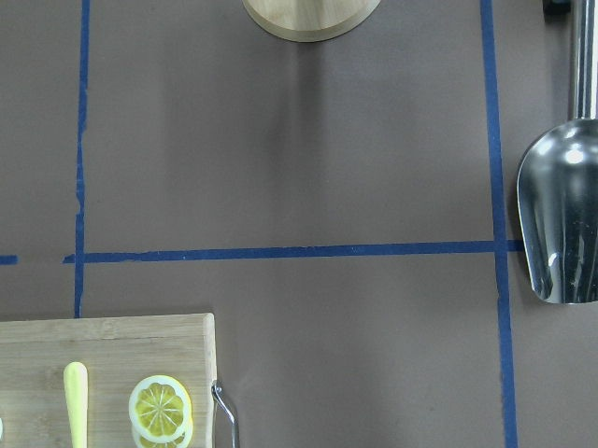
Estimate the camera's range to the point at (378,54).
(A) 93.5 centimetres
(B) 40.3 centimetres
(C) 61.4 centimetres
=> B
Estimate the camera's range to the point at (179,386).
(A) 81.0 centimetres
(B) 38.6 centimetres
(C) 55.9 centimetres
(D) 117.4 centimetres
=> B
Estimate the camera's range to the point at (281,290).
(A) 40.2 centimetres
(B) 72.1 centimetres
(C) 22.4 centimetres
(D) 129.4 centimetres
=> A
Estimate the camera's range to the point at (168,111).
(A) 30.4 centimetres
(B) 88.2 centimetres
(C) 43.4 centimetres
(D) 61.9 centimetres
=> C
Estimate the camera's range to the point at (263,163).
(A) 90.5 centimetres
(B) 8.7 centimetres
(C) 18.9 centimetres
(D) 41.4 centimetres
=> D
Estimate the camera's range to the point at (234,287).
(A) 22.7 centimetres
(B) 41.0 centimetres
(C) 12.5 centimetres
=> B
